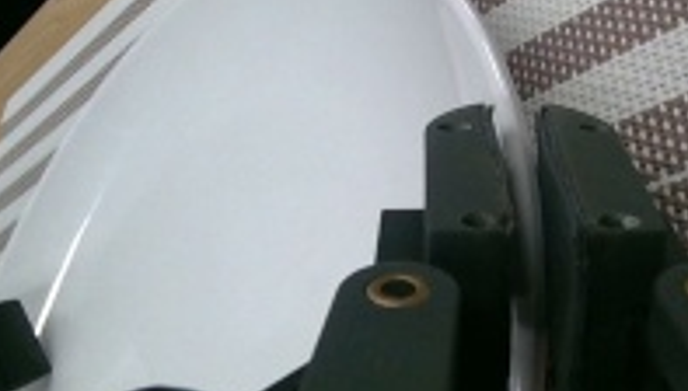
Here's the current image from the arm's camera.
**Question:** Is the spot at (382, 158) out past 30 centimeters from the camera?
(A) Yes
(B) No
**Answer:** B

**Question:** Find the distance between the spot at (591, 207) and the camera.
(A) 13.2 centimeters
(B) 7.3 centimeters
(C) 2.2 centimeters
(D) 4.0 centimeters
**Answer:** B

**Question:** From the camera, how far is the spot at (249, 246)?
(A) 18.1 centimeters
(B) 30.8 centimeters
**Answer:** A

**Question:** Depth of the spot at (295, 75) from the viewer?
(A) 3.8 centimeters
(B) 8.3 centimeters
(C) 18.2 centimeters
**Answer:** C

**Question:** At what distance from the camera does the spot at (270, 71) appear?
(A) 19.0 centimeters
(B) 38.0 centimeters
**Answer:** A

